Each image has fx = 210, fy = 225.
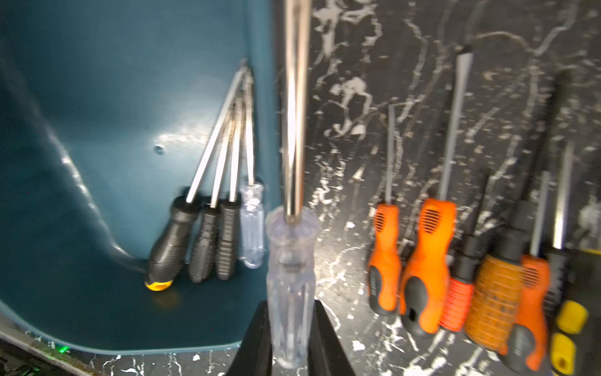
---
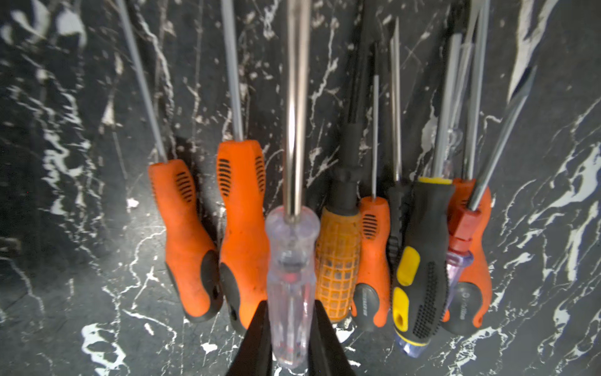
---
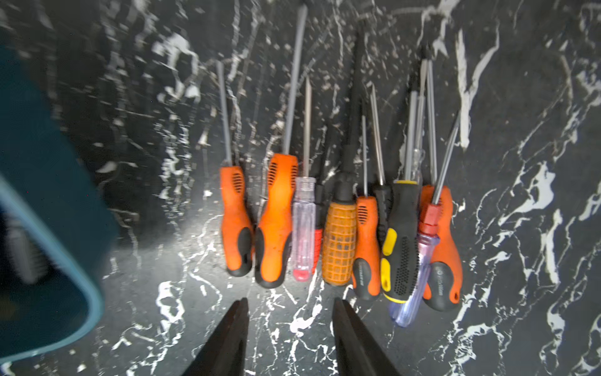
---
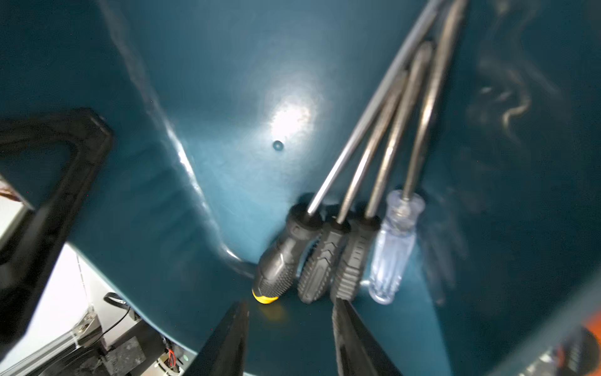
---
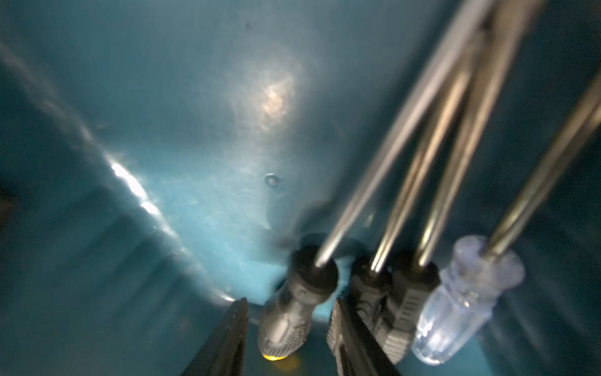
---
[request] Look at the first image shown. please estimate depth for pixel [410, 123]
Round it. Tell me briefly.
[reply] 16 cm from the camera.
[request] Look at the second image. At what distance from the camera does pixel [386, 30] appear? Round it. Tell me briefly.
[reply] Depth: 10 cm.
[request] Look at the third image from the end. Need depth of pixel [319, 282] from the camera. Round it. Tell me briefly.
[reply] About 20 cm from the camera.
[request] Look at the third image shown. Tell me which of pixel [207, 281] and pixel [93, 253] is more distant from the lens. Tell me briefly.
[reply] Pixel [207, 281].
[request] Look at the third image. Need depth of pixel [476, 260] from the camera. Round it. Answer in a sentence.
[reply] Pixel [476, 260] sits about 20 cm away.
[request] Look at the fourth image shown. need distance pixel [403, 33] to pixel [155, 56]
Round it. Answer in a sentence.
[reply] I'd say 10 cm.
